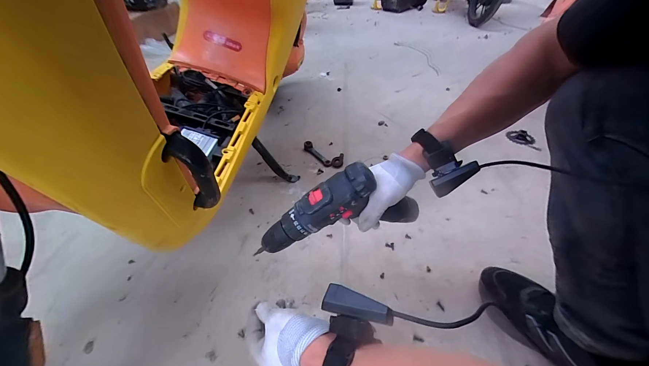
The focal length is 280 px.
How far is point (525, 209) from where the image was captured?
0.68 m

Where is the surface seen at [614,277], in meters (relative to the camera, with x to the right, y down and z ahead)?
(0.346, 0.113, 0.332)

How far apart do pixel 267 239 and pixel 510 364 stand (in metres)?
0.44

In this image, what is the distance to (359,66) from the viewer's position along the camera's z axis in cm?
146.5

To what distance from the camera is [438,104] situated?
1146 millimetres

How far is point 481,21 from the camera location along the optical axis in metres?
2.05

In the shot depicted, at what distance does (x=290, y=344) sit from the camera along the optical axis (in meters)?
0.29

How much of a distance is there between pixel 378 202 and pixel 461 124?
0.16m

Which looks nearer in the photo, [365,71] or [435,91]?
[435,91]

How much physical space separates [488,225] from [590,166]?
38.6cm

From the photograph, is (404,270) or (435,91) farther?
(435,91)

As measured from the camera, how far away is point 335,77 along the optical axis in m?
1.35

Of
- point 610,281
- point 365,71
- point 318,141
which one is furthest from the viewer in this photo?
point 365,71

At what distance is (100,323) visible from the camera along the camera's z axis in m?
0.49

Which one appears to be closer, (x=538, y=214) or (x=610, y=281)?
(x=610, y=281)

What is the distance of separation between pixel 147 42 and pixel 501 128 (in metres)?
2.01

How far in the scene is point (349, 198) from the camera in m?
0.35

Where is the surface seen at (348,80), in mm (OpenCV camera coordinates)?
(112, -488, 1322)

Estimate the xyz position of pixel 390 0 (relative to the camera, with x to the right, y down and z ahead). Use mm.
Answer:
(585, -1610, 2459)

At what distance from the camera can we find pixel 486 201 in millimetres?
713

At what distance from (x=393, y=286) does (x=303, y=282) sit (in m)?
0.18

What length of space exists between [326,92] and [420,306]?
0.95 m

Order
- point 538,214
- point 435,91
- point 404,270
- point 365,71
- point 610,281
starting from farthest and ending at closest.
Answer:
point 365,71
point 435,91
point 538,214
point 404,270
point 610,281
